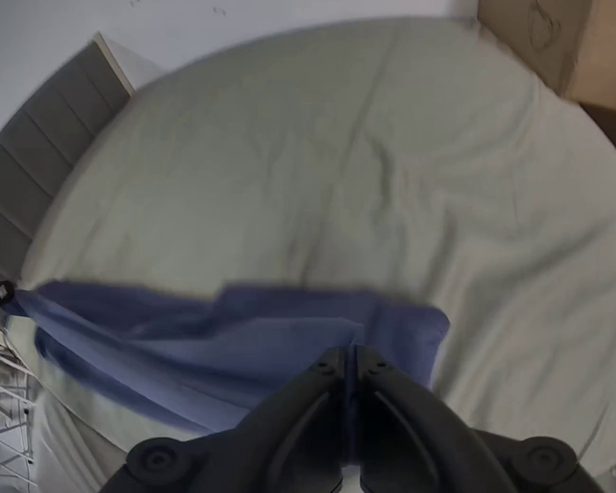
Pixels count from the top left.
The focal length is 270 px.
Comparing how far the spot at (496, 222) and the spot at (228, 248) are from the camera, the farther is the spot at (228, 248).
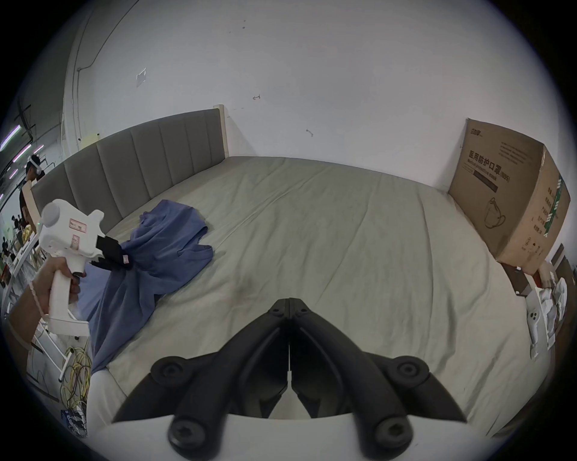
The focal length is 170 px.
Comparing how far the spot at (237, 297) and the spot at (339, 218) are from the camera, the farther is the spot at (339, 218).
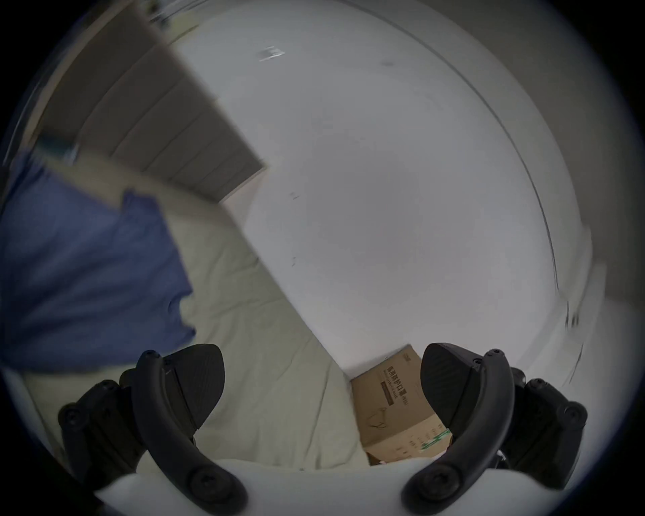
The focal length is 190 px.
Comparing how far the spot at (210, 121) and the spot at (397, 299) are from the camera, the farther is the spot at (397, 299).
